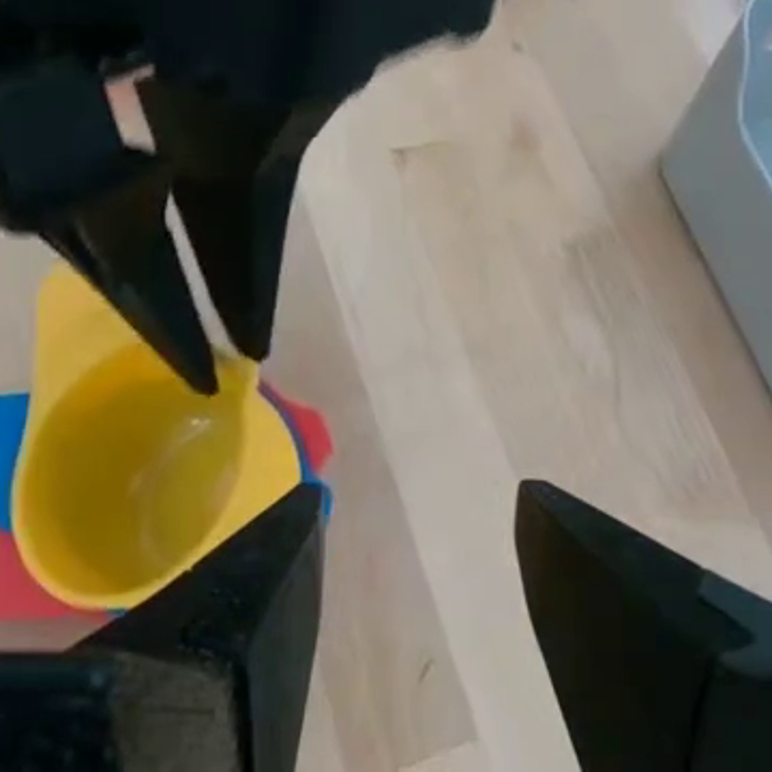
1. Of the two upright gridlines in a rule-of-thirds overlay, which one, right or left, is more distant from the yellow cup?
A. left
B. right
B.
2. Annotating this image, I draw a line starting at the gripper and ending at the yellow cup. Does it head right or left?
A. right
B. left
B.
